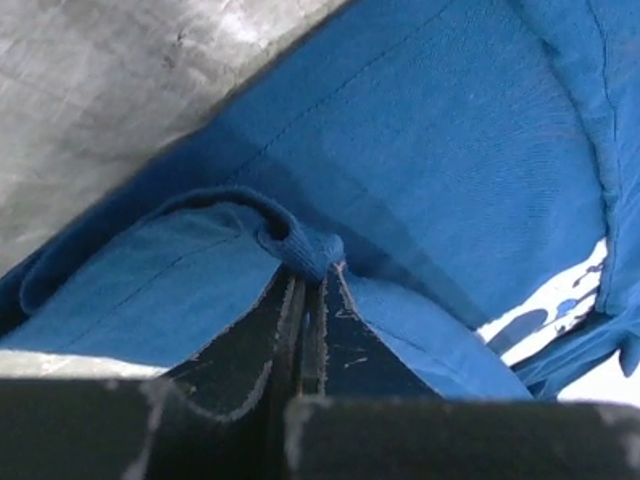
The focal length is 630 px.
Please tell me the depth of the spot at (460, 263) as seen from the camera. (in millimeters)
283 mm
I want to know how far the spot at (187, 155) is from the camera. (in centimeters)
15.7 cm
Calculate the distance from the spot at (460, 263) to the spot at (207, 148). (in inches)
6.2 in
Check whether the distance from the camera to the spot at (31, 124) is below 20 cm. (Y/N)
Y
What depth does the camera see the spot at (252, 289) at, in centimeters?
19.9 cm
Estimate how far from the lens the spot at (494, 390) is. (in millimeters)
331 mm
